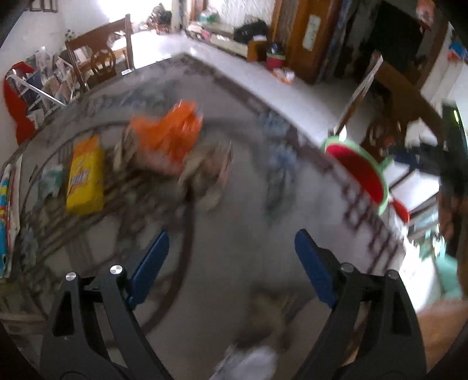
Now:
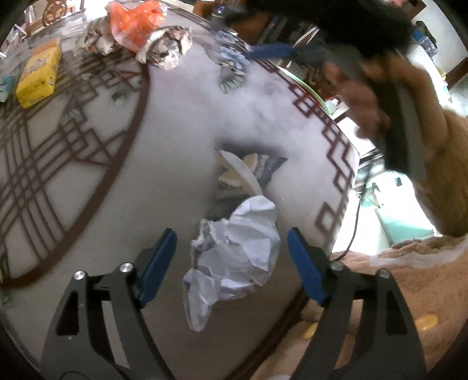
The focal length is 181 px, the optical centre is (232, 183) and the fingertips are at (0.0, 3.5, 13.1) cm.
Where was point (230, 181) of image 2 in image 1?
[259, 320]
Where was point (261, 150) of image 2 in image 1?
[295, 288]
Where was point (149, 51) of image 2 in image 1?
[187, 182]
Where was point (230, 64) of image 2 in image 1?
[278, 176]
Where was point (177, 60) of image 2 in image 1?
[217, 198]
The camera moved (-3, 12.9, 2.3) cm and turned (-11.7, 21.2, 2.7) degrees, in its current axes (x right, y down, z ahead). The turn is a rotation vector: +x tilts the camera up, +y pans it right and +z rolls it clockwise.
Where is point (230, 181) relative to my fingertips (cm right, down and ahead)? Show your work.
In image 1: (259, 320)
Lens distortion: too large to triangulate
Depth by eye ~ 17.7 cm
Right of the camera = (x - centre x) * depth / focal length = (230 - 232) * 17.7 / 181 = -0.2 cm
Down from the camera = (y - centre y) * depth / focal length = (181 - 183) * 17.7 / 181 = -0.2 cm
From the fingertips = (right, down, depth) - fingertips = (-0.2, -0.2, 17.7) - (0.0, 3.5, 13.1) = (-0.2, -3.7, 4.6) cm
Between the fingers? no
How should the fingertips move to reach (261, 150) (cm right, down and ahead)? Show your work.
In image 1: (295, 288)
Lens distortion: too large to triangulate
Depth by eye ~ 20.7 cm
Right of the camera = (x - centre x) * depth / focal length = (261 - 232) * 20.7 / 181 = 3.3 cm
Down from the camera = (y - centre y) * depth / focal length = (150 - 183) * 20.7 / 181 = -3.8 cm
From the fingertips = (right, down, depth) - fingertips = (3.3, -3.8, 20.7) - (0.0, 3.5, 13.1) = (3.3, -7.3, 7.6) cm
Between the fingers? no
